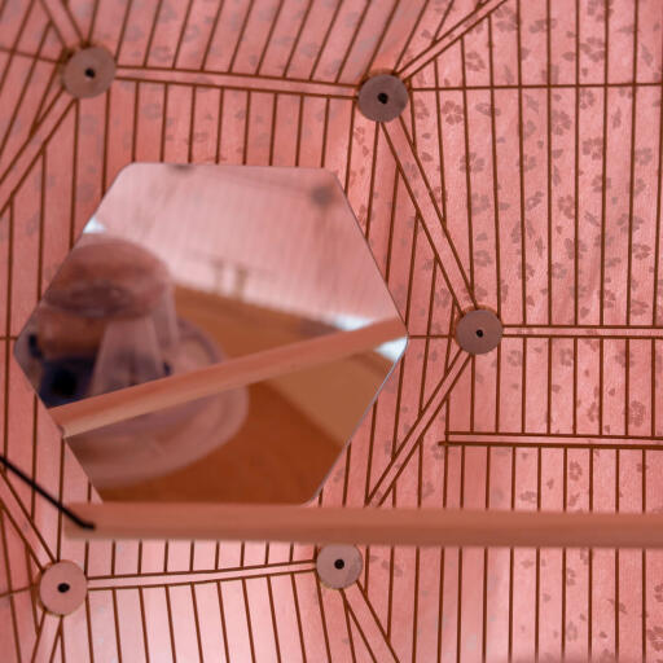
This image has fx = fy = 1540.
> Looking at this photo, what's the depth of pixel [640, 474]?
roughly 562 millimeters
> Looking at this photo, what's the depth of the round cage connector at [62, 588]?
roughly 532 millimeters
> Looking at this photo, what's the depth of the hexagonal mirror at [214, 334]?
roughly 617 millimeters
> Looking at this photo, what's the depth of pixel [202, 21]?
roughly 512 millimeters
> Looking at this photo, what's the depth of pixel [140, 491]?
roughly 587 millimeters
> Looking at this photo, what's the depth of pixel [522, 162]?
roughly 543 millimeters
